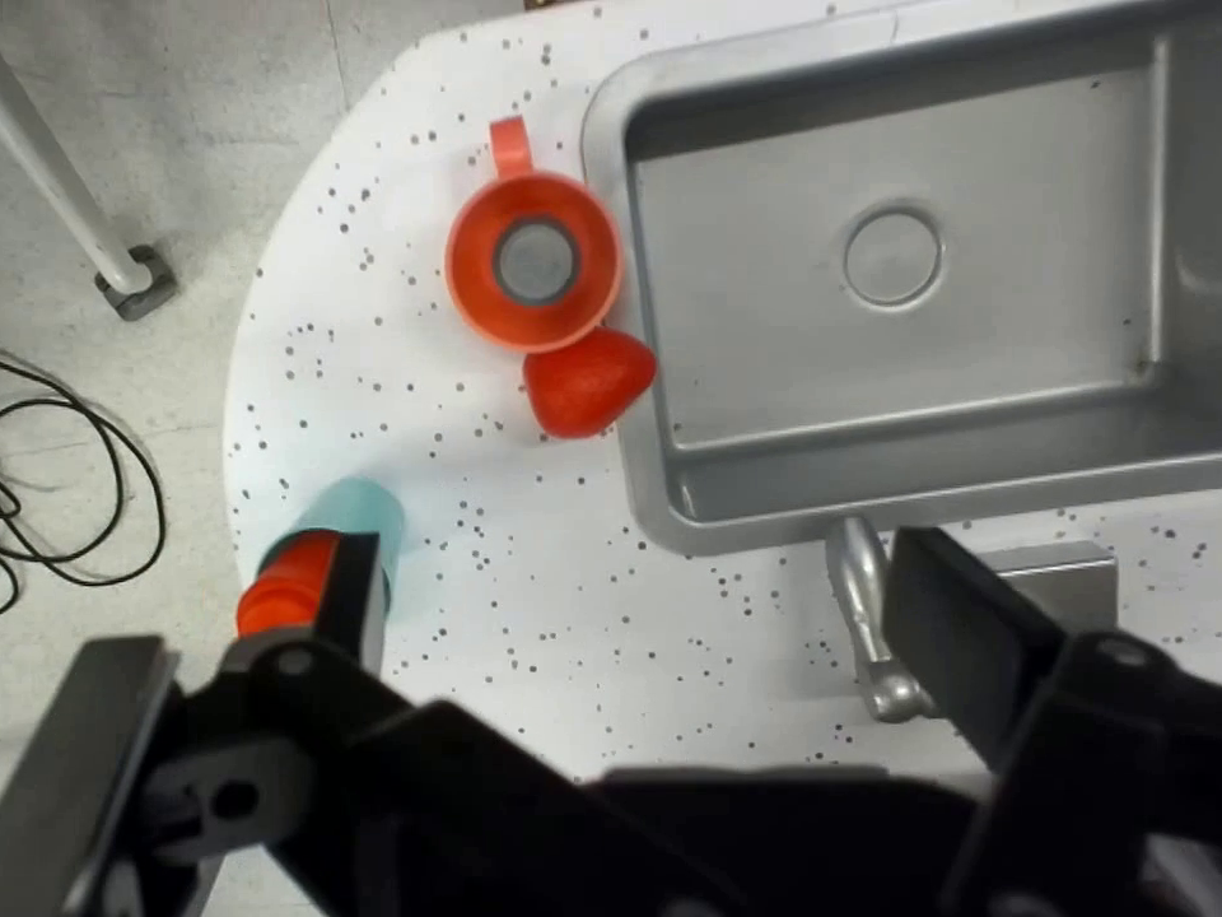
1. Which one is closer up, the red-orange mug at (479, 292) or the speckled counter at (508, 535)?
The red-orange mug.
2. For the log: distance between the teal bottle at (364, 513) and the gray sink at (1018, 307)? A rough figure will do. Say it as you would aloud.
Twenty-nine centimetres.
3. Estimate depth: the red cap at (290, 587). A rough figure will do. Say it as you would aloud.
Thirty centimetres.
